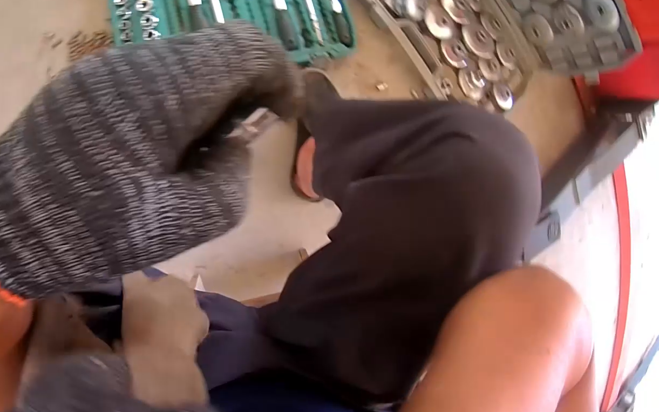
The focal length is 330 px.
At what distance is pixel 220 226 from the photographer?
0.395 ft

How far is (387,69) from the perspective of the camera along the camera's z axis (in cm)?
67.7

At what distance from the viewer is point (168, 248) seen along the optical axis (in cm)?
10.8

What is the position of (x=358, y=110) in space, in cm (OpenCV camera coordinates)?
(4.1, -12.4, 42.2)

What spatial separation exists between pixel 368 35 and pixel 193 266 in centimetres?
62.9

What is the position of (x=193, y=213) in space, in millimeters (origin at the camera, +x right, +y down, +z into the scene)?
(-48, 2, 110)

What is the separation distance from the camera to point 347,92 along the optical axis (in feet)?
2.21

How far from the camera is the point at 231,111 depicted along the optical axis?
0.485 feet

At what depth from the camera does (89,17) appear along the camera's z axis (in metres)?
0.50

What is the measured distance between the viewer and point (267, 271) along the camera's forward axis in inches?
27.77

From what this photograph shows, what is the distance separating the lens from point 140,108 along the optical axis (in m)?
0.08

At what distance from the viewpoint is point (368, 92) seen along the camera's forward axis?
0.68 meters

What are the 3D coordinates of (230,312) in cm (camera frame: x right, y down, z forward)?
(-11.4, 12.7, 36.6)
